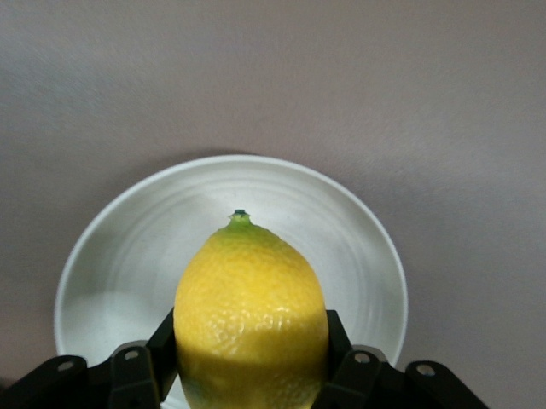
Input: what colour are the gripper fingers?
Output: Black
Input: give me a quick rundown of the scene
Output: A black gripper is at the bottom of the frame with its fingers on either side of a yellow lemon that has a greenish tip. Behind the lemon is a round, pale plate on a plain greyish-brown surface.
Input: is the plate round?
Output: Yes, the plate is round.
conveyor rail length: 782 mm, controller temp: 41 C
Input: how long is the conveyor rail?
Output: The conveyor rail is 782 mm long.
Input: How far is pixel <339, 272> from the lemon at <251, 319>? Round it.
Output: The straight-line distance between pixel <339, 272> and the lemon at <251, 319> is 10 cm.
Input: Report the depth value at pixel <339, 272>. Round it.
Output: Pixel <339, 272> has a depth from the camera of 20 cm.
